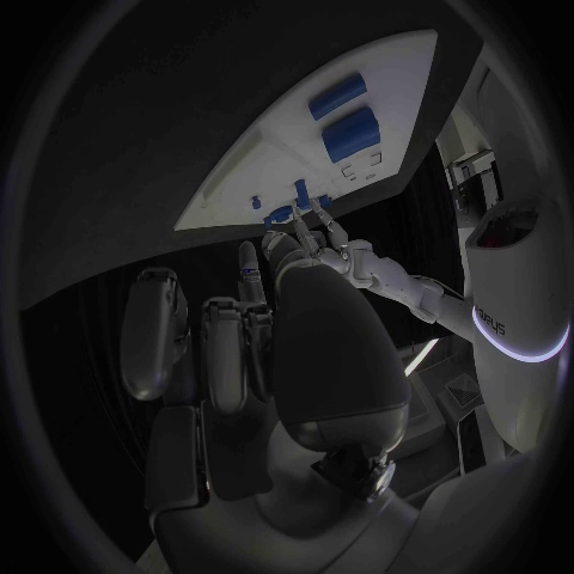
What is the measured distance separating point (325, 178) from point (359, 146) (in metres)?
0.139

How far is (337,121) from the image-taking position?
0.392ft

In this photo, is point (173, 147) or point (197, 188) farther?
point (197, 188)

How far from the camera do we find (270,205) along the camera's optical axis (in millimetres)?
293

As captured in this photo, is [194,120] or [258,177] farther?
[258,177]

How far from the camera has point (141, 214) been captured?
14.7 cm

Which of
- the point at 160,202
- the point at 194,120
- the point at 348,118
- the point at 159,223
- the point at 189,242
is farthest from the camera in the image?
the point at 189,242

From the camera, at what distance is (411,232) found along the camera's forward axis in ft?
3.561

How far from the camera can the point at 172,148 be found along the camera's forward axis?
95 millimetres

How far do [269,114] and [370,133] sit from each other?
0.298ft

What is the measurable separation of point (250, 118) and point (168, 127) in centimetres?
6.4

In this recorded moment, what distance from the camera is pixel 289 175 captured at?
0.654 ft

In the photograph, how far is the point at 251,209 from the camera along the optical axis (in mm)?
275

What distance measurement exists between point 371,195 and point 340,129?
49.5 centimetres

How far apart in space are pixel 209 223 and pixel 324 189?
0.766ft

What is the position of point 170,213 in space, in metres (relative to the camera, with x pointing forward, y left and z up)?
(0.183, 0.154, 0.080)

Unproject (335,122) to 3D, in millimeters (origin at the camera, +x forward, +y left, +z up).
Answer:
(121, -51, 127)

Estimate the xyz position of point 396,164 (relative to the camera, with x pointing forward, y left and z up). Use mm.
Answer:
(262, -248, 212)

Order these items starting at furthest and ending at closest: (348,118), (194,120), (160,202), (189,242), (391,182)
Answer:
(391,182) → (189,242) → (160,202) → (348,118) → (194,120)

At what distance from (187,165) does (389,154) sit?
1.011 feet

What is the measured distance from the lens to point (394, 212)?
1.102 metres

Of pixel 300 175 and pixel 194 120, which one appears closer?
pixel 194 120

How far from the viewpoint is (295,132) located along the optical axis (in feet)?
0.405
